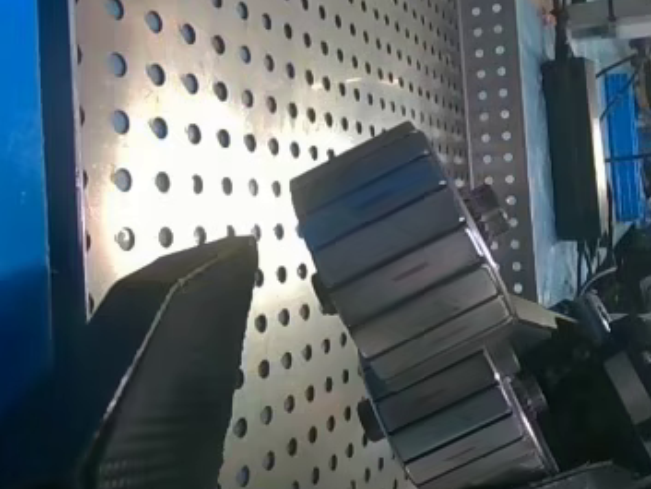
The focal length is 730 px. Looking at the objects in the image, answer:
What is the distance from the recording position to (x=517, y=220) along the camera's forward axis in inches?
18.83

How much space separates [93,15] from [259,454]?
0.140m

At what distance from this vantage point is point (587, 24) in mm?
952

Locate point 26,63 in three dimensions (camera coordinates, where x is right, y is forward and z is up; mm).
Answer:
(-37, 94, 23)

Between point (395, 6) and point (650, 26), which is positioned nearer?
point (395, 6)

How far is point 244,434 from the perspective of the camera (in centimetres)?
23.3

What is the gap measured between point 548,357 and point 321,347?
0.343 ft

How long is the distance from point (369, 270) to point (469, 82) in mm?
401

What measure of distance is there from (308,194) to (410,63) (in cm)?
29.7

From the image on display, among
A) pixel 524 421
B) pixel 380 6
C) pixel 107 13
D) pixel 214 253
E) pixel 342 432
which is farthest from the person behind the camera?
pixel 380 6

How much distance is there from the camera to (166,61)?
0.683ft

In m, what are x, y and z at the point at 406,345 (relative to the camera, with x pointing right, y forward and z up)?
(0.013, 0.112, -0.016)

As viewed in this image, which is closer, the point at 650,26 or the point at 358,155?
the point at 358,155

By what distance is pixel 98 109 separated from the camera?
184mm

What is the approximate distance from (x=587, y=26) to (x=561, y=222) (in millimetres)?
325

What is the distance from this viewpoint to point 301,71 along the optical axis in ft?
0.910

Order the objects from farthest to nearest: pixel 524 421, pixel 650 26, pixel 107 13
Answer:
pixel 650 26 > pixel 107 13 > pixel 524 421

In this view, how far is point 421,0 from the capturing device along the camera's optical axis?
41.1 cm

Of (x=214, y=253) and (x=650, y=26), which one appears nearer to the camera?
(x=214, y=253)

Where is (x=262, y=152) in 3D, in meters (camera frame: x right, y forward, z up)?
(-0.021, 0.251, 0.032)

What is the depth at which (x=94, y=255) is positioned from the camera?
0.594ft

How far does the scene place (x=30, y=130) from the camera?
9.4 cm

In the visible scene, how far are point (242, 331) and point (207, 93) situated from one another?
13.5cm
